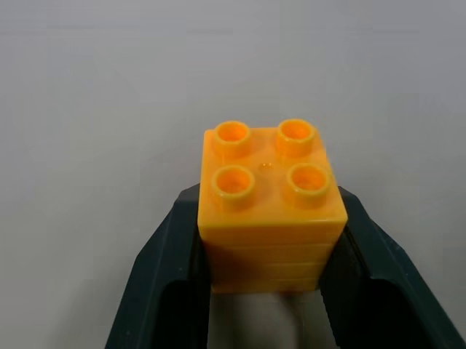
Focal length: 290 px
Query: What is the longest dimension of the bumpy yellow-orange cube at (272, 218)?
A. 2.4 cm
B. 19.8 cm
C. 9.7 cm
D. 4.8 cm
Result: D.
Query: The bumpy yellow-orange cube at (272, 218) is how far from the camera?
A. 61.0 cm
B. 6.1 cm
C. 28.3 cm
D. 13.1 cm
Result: B.
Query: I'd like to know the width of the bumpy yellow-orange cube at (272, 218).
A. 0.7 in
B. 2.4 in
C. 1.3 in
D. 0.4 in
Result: C.
